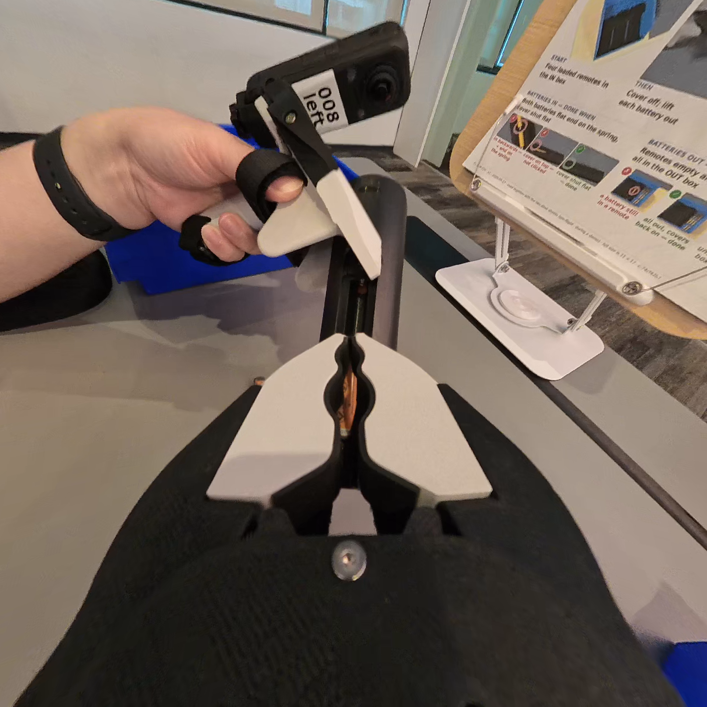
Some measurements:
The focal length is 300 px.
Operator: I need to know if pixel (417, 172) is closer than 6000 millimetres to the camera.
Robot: yes
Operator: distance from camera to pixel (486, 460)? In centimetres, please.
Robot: 7.2
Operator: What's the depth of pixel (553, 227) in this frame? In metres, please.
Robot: 0.301
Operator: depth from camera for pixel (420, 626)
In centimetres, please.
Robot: 4.3
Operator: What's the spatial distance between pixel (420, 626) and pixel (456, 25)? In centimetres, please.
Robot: 357.8
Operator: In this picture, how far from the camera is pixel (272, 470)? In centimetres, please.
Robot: 7.0
